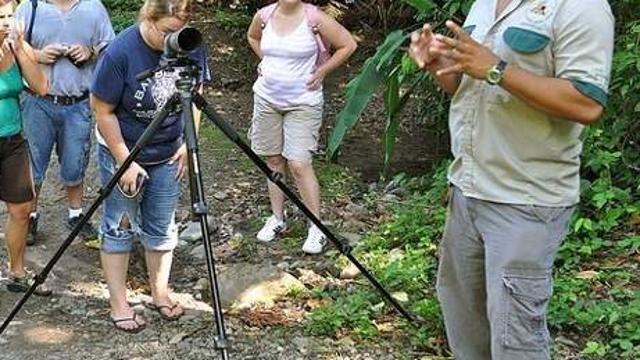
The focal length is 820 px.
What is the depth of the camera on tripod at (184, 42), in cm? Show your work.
Edges: (165, 42), (202, 42)
Actual size ≈ 15.0 cm
Size in pixels = 202 - 165 = 37 px
Distance = focal length × actual size / size in pixels = 820 × 15.0 / 37 = 332.4 cm
